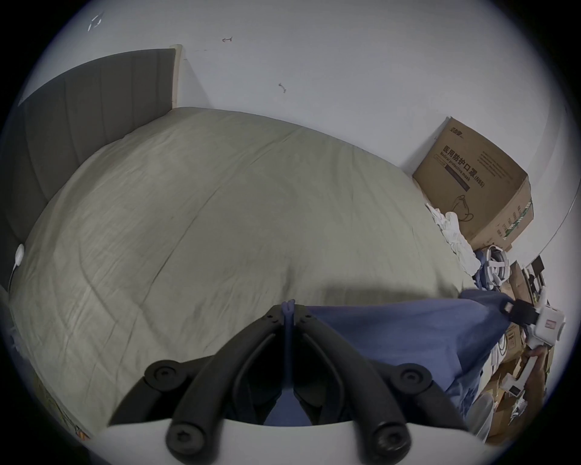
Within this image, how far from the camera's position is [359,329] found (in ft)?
0.549

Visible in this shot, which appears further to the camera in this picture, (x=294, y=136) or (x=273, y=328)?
(x=294, y=136)

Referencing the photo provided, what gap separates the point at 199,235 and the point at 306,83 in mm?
837

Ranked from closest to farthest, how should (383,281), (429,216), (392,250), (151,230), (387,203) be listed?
(151,230) → (383,281) → (392,250) → (387,203) → (429,216)

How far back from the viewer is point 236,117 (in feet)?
2.104

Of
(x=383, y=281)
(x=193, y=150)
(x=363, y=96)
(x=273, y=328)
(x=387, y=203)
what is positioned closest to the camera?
(x=273, y=328)

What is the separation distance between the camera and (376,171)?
645 mm

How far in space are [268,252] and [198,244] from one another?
10.6 cm

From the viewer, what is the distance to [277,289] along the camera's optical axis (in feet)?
0.736

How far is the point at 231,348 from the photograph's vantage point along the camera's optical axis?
0.062m

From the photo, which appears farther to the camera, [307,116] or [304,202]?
[307,116]

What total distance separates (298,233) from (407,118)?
95.8 centimetres

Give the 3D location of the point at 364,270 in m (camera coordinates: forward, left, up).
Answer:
(0.287, -0.133, -0.066)

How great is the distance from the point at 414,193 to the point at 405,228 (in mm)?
400

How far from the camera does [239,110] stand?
726 mm

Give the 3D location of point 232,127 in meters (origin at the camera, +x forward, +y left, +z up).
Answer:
(0.542, 0.216, 0.396)

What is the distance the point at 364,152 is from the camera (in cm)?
78.8

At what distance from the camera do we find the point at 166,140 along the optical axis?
39.2 centimetres

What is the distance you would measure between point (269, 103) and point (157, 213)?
30.81 inches

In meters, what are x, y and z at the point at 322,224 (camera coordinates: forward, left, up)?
(0.329, -0.062, 0.018)

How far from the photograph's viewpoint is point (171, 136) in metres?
0.413

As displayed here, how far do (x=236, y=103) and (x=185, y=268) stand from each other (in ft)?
2.901

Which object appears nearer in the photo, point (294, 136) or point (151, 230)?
point (151, 230)
